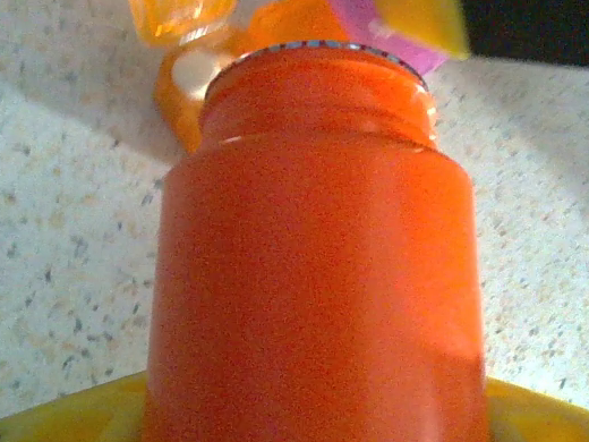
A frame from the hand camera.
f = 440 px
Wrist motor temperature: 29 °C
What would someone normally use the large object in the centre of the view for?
It is normally used to store things such as pills, powders or liquids.
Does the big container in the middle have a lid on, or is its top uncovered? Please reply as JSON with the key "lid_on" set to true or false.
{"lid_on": false}
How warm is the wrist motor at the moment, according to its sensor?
29 °C
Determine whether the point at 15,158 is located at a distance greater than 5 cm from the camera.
Yes
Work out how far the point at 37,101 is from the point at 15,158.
Somewhere around 1.6 cm.
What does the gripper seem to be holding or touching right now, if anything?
Apparently the orange bottle
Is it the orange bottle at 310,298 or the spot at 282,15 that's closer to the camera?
It looks like the orange bottle is nearer.
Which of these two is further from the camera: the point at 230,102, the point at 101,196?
The point at 101,196, I'd say.
